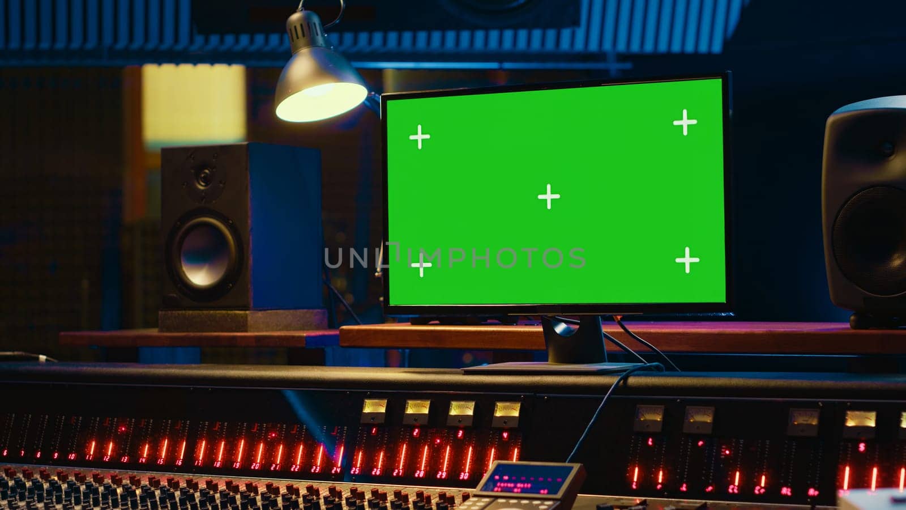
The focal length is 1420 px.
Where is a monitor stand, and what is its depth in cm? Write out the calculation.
Position in the image: (564, 351)
Edges: (462, 369), (638, 364)
Size in pixels = √((638 − 462)² + (369 − 364)²) = 176 px
True size ≈ 28.7 cm
Distance = focal length × true size / size in pixels = 1420 × 28.7 / 176 = 231.6 cm
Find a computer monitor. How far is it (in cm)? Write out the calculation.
Position in the image: (558, 199)
Edges: (384, 209), (727, 188)
Size in pixels = √((727 − 384)² + (209 − 188)²) = 344 px
True size ≈ 55.7 cm
Distance = focal length × true size / size in pixels = 1420 × 55.7 / 344 = 229.9 cm
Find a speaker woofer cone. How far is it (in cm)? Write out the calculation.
Position in the image: (204, 257)
Edges: (202, 213), (206, 300)
Size in pixels = √((206 − 202)² + (300 − 213)²) = 87 px
True size ≈ 18.7 cm
Distance = focal length × true size / size in pixels = 1420 × 18.7 / 87 = 305.2 cm
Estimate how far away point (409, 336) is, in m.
2.495
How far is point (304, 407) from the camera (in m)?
2.305
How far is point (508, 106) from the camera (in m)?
2.333
